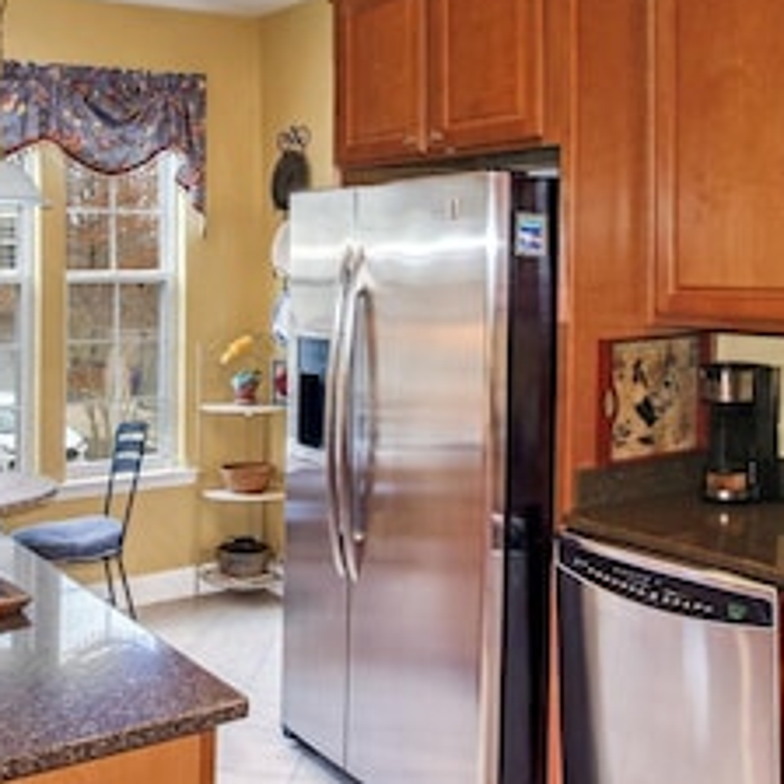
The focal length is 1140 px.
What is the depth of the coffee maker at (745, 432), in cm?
302.3
